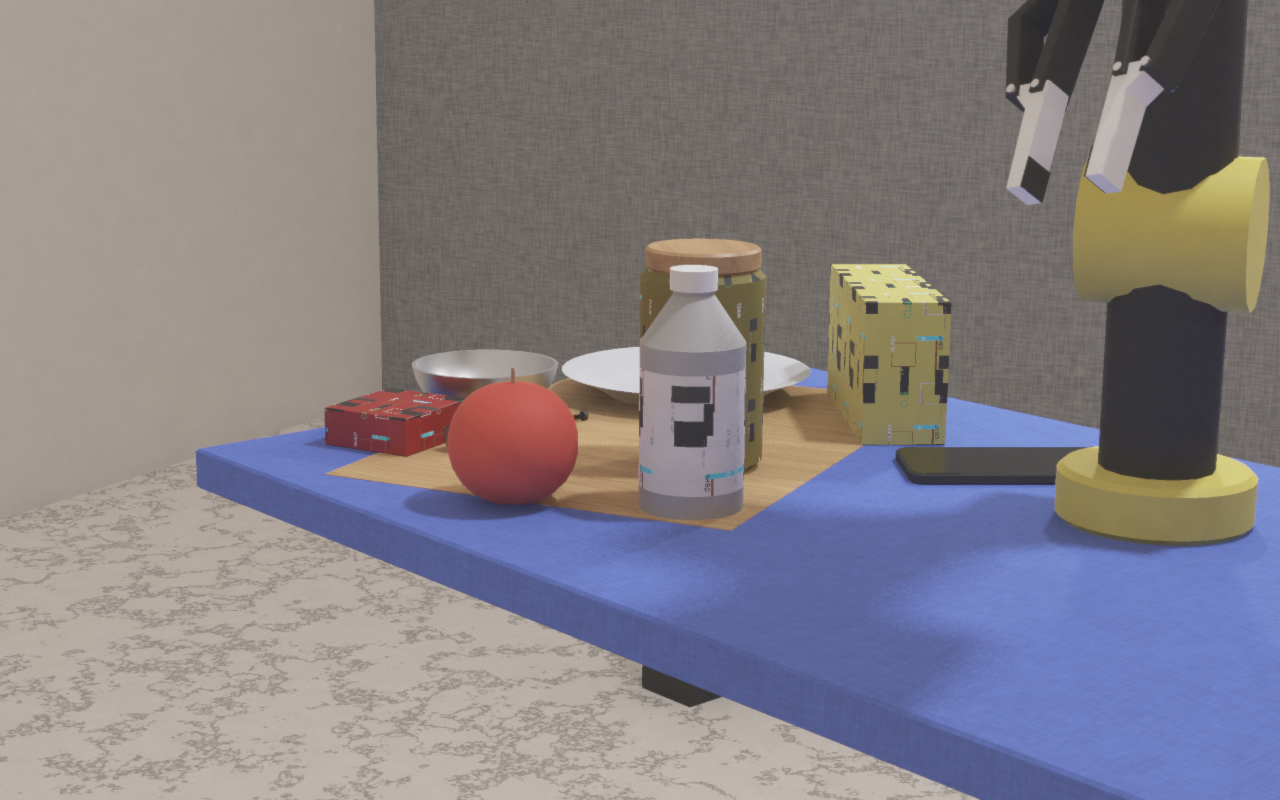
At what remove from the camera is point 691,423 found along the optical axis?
48.12 inches

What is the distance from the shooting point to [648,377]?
1.231 m

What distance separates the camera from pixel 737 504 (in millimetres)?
1251

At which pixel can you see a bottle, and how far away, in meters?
(692,404), 1.220 meters

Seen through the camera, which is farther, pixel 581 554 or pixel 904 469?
pixel 904 469

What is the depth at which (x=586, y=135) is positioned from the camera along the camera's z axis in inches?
212.52

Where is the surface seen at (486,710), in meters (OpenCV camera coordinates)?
(-0.267, 0.541, 3.435)

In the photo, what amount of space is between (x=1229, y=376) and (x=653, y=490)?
3.730 metres

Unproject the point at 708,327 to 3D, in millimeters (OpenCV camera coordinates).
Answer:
(42, -45, 1220)

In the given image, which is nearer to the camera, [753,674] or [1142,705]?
[1142,705]

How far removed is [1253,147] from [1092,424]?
77.6cm

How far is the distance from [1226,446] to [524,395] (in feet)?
12.449

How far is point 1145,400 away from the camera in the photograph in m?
1.199

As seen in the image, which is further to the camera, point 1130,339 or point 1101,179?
point 1130,339

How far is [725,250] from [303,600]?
284.4 centimetres

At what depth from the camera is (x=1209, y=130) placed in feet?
3.794

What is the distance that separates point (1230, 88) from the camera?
3.793ft

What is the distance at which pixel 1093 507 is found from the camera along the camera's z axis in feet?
3.954
